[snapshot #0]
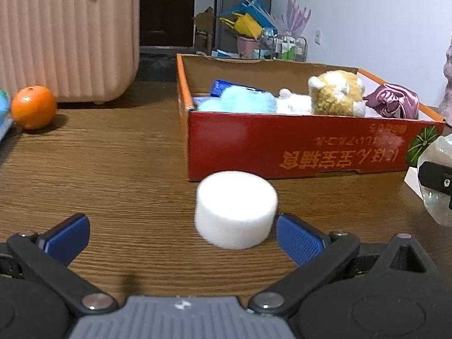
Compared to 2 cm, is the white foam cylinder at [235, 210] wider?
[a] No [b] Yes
[b] Yes

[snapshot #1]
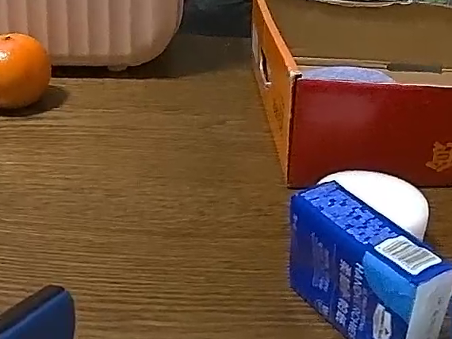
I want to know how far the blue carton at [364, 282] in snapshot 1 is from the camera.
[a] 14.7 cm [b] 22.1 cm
[b] 22.1 cm

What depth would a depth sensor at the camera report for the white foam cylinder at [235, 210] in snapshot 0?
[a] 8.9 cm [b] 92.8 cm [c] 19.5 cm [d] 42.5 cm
[c] 19.5 cm

